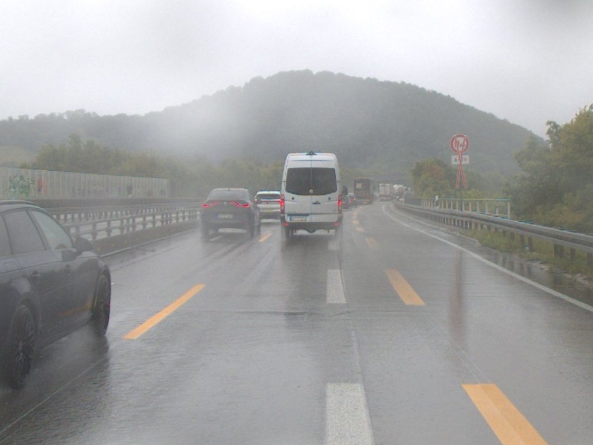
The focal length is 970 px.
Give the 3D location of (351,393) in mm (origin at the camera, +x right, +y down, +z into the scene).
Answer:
(430, 1275, 7669)

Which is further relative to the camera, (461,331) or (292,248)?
(461,331)

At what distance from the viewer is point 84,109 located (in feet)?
124

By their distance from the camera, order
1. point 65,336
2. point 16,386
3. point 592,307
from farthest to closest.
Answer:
point 592,307
point 65,336
point 16,386

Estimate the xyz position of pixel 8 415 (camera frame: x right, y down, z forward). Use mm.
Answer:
(-1970, 1260, 6810)

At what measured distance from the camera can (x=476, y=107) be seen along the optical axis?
123 ft

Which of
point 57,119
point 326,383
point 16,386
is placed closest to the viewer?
point 16,386

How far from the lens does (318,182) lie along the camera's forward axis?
29694 mm

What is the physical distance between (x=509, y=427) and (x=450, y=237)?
104 ft

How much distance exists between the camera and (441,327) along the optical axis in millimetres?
38028

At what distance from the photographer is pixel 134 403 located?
23.7ft

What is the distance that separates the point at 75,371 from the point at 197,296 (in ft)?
21.0

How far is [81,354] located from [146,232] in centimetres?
1963

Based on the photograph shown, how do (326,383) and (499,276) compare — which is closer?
(326,383)

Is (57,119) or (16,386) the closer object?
(16,386)

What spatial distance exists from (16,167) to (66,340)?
29521 millimetres

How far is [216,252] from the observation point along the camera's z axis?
32339 mm

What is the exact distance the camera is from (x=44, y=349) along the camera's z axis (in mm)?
8484

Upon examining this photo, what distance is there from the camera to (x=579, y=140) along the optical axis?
46.8m

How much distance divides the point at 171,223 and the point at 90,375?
2452 centimetres

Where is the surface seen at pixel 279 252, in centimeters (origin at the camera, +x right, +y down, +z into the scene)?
(-52, 88, 2982)

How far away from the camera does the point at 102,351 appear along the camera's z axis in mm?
9383

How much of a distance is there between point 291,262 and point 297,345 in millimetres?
2380
